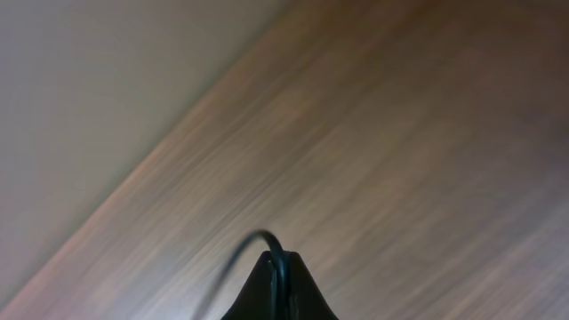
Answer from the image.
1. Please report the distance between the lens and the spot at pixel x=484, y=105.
around 36.2 cm
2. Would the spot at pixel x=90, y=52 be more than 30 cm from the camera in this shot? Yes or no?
yes
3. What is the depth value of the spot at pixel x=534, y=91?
around 34.6 cm
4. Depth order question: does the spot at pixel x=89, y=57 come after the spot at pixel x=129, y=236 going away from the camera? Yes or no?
no
